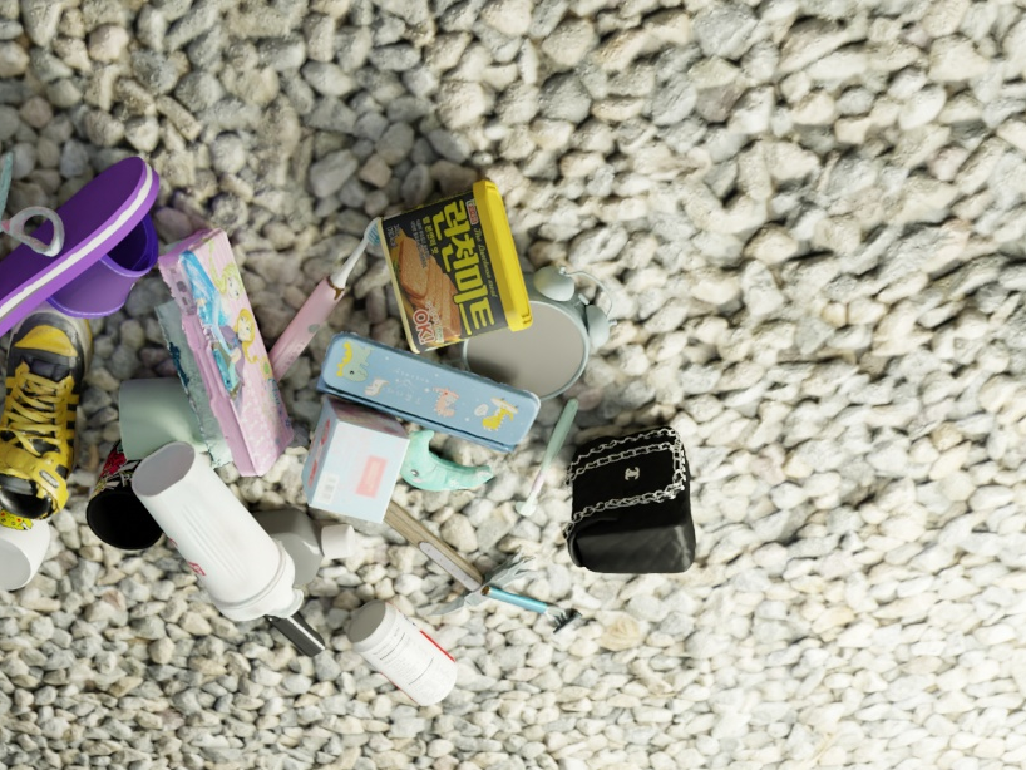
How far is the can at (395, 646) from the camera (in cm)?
135.6
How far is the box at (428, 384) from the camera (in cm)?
111.6
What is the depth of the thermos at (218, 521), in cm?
117.8
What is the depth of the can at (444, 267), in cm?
101.7
